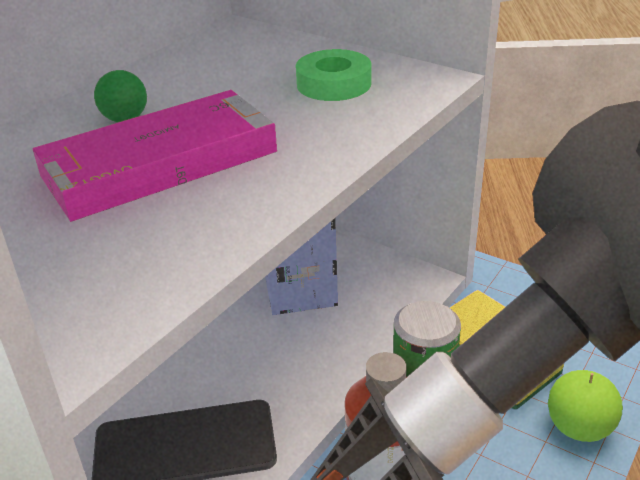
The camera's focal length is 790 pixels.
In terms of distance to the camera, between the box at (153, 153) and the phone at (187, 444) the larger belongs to the phone.
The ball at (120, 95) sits 63.2 centimeters from the camera.
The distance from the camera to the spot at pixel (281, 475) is 64.9 centimeters.
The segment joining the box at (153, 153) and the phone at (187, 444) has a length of 25.7 centimeters.
